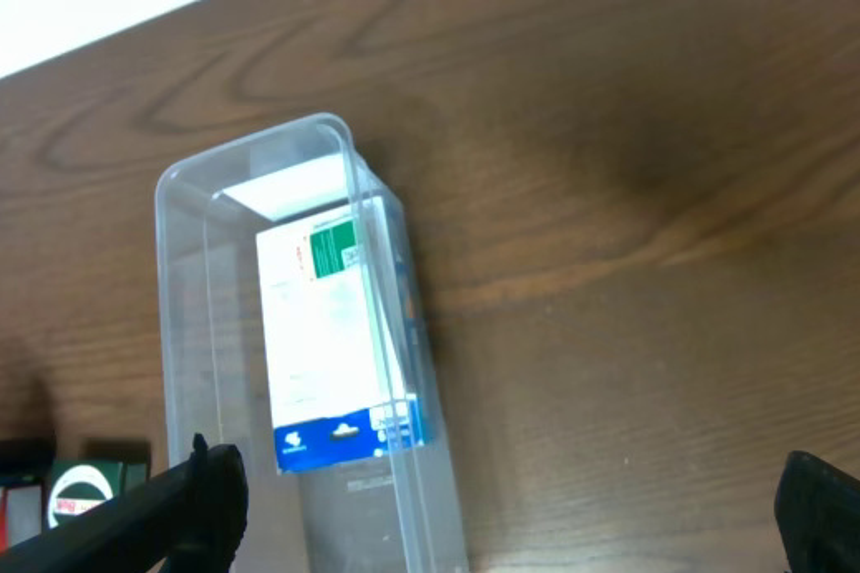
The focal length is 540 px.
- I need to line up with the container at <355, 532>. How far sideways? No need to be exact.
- Best guess: 4 inches left.
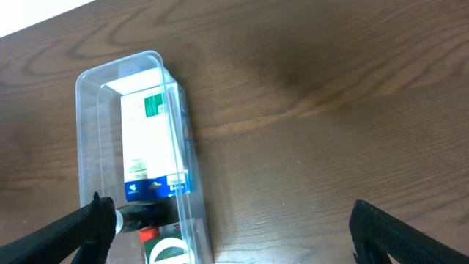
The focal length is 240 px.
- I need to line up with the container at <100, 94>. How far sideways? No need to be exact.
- Best guess: 8 inches left.
